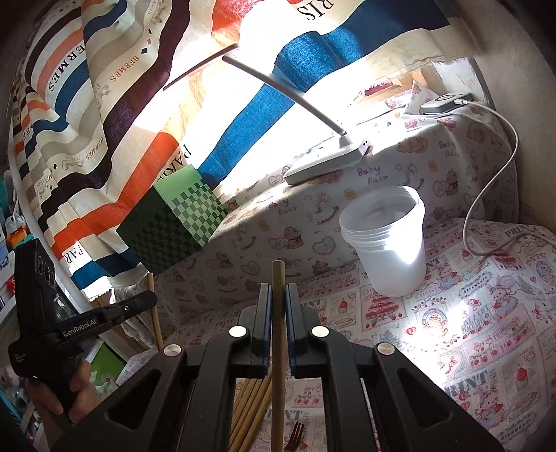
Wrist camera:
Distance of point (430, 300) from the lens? 18.0 centimetres
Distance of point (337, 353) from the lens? 6.5 centimetres
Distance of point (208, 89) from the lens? 31.6 centimetres
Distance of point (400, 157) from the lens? 23.1 centimetres
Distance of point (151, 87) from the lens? 31.9 centimetres
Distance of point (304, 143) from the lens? 35.9 centimetres
